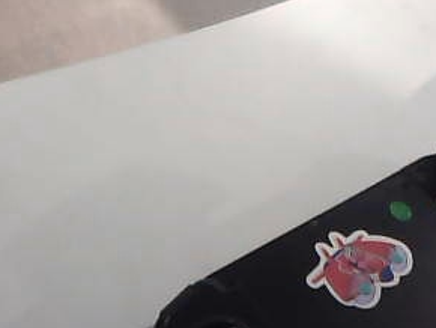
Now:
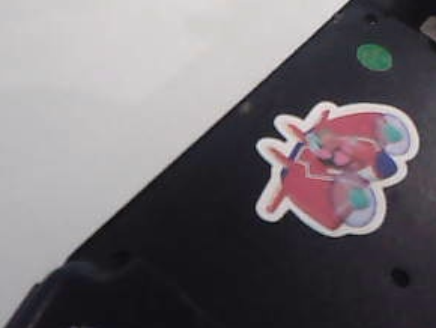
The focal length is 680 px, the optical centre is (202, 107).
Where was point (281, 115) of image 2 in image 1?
[334, 231]
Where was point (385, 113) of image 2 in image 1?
[396, 245]
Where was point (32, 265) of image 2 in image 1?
[188, 284]
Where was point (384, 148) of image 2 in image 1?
[389, 265]
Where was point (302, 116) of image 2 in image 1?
[346, 235]
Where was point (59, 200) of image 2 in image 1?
[208, 256]
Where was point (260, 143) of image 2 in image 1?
[317, 245]
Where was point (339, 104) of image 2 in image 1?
[369, 233]
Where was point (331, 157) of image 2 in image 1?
[356, 262]
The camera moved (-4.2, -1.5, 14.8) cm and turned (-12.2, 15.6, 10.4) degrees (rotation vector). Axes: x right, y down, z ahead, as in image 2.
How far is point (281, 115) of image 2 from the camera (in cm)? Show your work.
Match in image 1: (334, 231)
Lens distortion: small
With the camera's turn undone = (334, 231) rotated by (12.2, -15.6, -10.4) degrees = (153, 76)
Shift in x = 153 − 281 = -128 px
Pixels from centre = 153 − 202 = -49 px
Depth = (focal length × move right − pixels from centre × move ahead) ÷ shift = (680 × (-4.2) − (-49) × 14.8) ÷ (-128) = (-2856 − (-725.2)) ÷ (-128) = -2130.8 ÷ (-128) = 16.6 cm
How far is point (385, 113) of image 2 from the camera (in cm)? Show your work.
Match in image 1: (396, 245)
Lens distortion: small
With the camera's turn undone = (396, 245) rotated by (12.2, -15.6, -10.4) degrees = (212, 77)
Shift in x = 212 − 385 = -173 px
Pixels from centre = 212 − 202 = 10 px
Depth = (focal length × move right − pixels from centre × move ahead) ÷ shift = (680 × (-4.2) − 10 × 14.8) ÷ (-173) = (-2856 − 148) ÷ (-173) = -3004 ÷ (-173) = 17.4 cm
